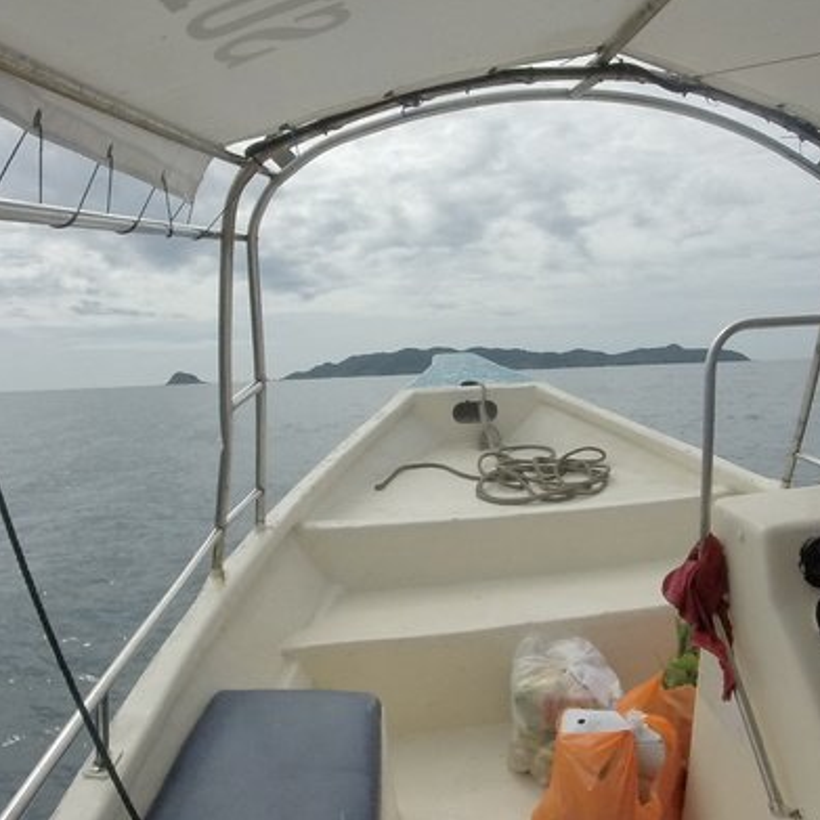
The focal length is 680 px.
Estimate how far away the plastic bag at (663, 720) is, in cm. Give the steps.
Edges: (662, 673), (662, 762)
True span: about 28.3 cm
Span in the image = 762 - 673 = 89 px
Depth = focal length * true span / span in the image = 680 * 28.3 / 89 = 216.2 cm
